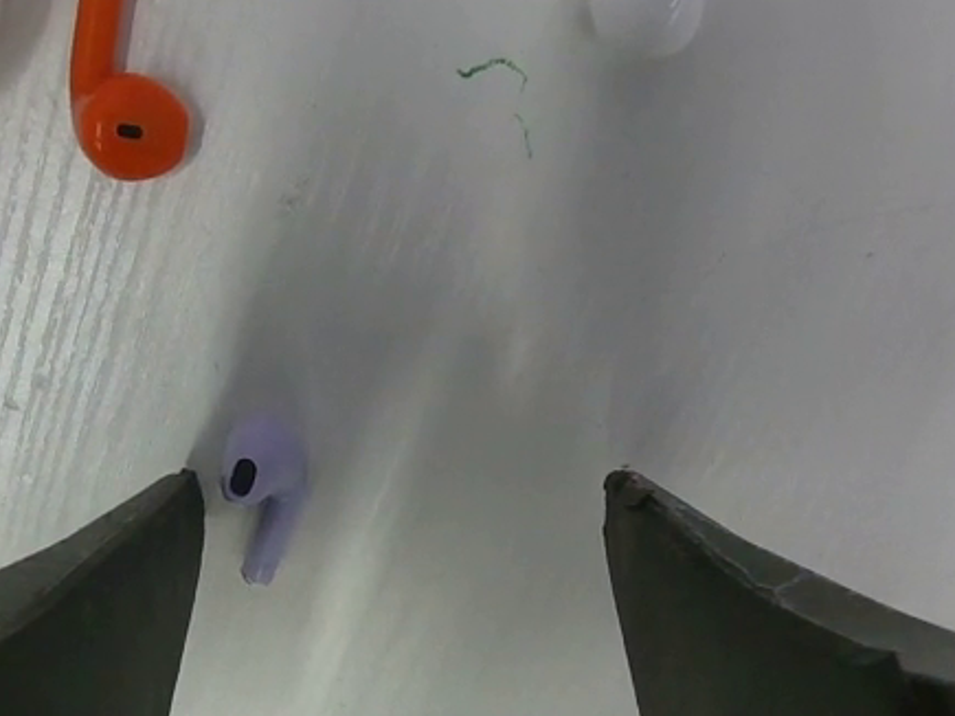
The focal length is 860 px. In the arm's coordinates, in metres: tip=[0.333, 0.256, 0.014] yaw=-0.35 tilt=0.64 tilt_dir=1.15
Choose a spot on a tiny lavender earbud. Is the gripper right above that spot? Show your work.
Tiny lavender earbud: at (264, 460)
Going straight down, the gripper lands at: (401, 479)
Error right in the image ≈ -0.024 m
Error up in the image ≈ 0.005 m
Image right, in the arm's axes = (cos(yaw), sin(yaw)) = (cos(-0.35), sin(-0.35)) = (0.939, -0.343)
Image up, in the arm's axes = (-sin(yaw), cos(yaw)) = (0.343, 0.939)
Move = error right * image right + error up * image up = -0.024 * (0.939, -0.343) + 0.005 * (0.343, 0.939) = (-0.021, 0.013) m
Target = tip + move = (0.333, 0.256) + (-0.021, 0.013) = (0.312, 0.269) m
Distance to move = sqrt((-0.021)^2 + 0.013^2) = 0.025 m
Lined up (within 0.02 m)? 0.025 >= 0.02, so no
